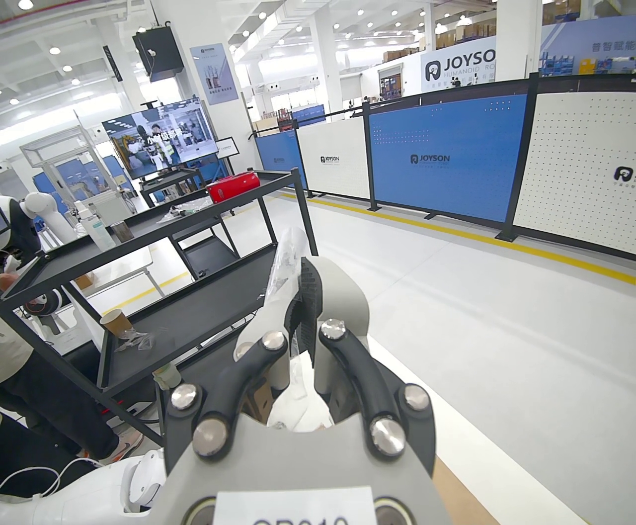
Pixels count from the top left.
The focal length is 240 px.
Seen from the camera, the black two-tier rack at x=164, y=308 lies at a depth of 0.93 metres.
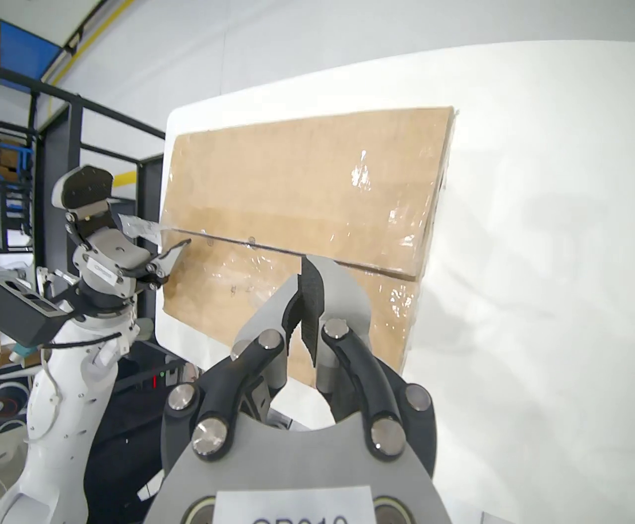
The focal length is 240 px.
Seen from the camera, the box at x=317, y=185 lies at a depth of 0.21 metres.
